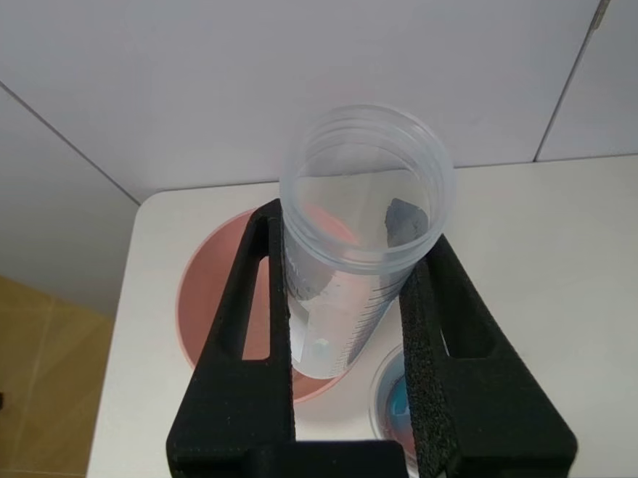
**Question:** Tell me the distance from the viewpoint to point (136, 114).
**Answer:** 36.2cm.

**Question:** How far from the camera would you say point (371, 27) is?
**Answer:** 28.4cm.

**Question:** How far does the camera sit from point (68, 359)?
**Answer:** 130.5cm.

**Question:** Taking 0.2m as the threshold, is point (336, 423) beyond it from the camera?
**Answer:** Yes.

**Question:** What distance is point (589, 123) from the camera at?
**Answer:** 37.2cm.

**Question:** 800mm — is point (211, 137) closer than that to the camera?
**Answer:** Yes.

